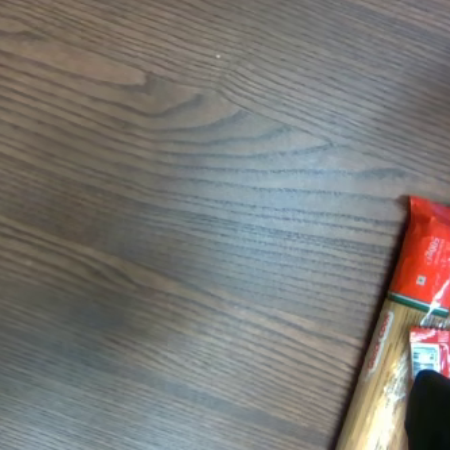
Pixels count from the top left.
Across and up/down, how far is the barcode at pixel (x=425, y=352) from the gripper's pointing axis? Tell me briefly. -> Shift 15.8 centimeters to the right and 10.8 centimeters down.
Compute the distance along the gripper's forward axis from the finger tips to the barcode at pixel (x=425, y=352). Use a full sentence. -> In the pointing direction, the distance still to close between the jaws and the barcode at pixel (x=425, y=352) is 14.1 centimeters.
